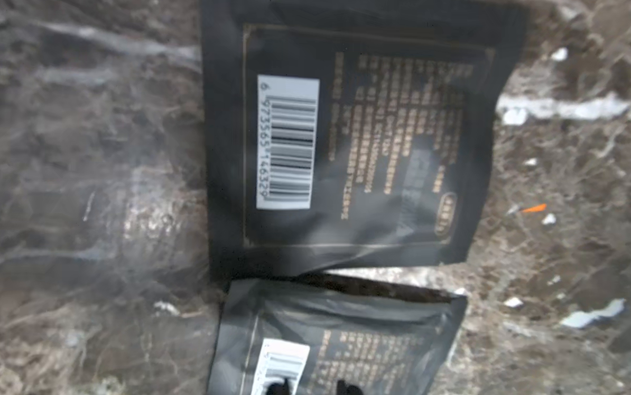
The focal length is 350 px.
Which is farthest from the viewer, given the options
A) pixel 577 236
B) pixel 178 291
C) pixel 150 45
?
pixel 577 236

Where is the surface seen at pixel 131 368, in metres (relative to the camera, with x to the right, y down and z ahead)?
(-0.060, 0.052, 0.117)

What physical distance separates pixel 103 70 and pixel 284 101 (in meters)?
0.044

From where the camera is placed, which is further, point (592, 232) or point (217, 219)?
point (592, 232)

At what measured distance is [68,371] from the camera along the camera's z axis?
0.114 meters

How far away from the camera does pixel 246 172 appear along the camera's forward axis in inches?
3.86

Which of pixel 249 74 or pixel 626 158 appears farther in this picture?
pixel 626 158

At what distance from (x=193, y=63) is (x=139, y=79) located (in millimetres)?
14

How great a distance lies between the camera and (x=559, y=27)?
0.343 ft

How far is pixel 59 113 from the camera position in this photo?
0.295ft

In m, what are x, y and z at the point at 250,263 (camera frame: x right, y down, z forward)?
(-0.020, 0.019, 0.110)

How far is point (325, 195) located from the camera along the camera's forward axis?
0.340 ft

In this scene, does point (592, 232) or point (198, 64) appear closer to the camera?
point (198, 64)

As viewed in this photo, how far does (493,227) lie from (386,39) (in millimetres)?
72

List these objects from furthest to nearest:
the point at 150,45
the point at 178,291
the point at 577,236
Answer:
the point at 577,236, the point at 178,291, the point at 150,45

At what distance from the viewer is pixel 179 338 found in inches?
4.57

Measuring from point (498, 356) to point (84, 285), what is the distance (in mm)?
154

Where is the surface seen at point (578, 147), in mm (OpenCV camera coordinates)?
(90, -16, 119)

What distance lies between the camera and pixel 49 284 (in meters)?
0.104

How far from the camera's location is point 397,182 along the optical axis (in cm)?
10.6

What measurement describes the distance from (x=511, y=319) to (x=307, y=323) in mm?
84

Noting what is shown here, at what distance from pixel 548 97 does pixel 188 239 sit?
119 millimetres

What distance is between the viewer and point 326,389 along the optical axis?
0.423 ft
